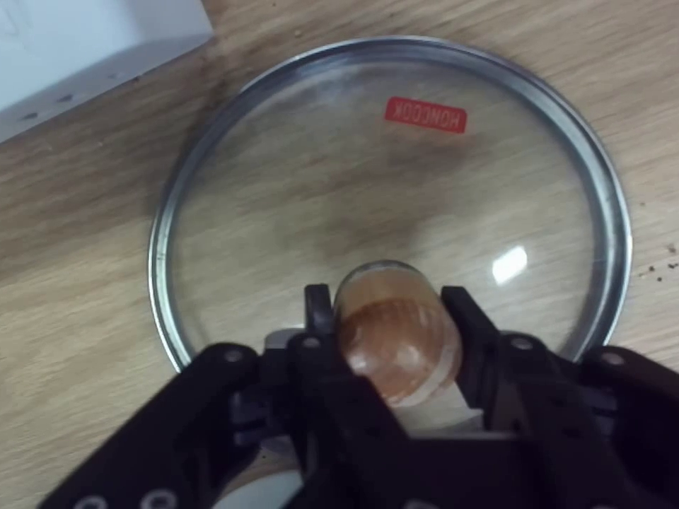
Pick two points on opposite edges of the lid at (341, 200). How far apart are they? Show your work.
Real size ≈ 16.4 cm
Edge pixels: (161, 206), (620, 193)
Size in pixels = √((620 - 161)² + (206 - 193)²) = 459 px
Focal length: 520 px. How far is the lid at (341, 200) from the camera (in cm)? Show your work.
Depth = focal length × real size / size in pixels = 520 × 16.4 / 459 = 18.6 cm
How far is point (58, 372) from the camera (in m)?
0.231
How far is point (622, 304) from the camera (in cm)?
19.0
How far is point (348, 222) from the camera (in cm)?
19.7
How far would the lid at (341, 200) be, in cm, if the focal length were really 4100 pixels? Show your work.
Depth = focal length × real size / size in pixels = 4100 × 16.4 / 459 = 146.5 cm
